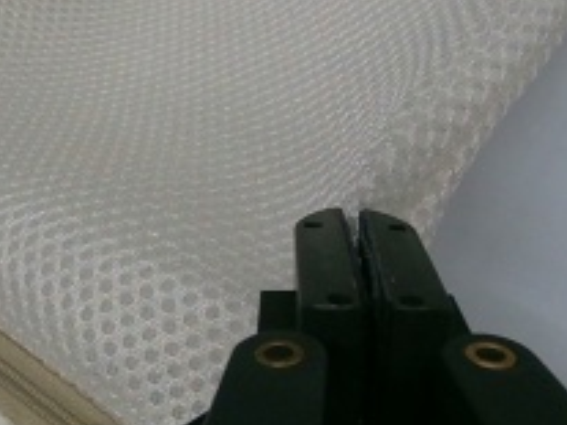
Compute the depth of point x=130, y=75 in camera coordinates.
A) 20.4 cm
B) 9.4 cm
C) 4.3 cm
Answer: A
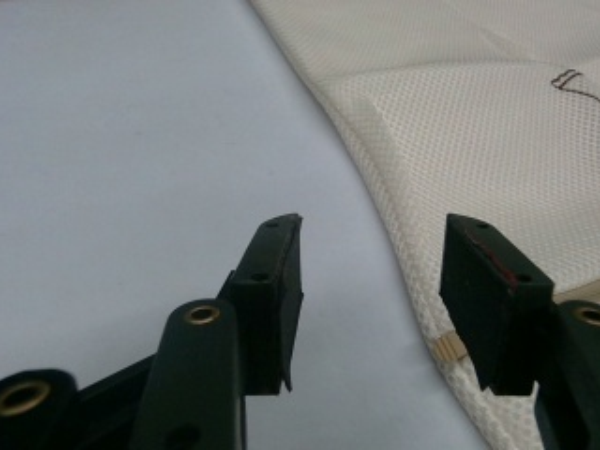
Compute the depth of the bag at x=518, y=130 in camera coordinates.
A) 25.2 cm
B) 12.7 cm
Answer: A
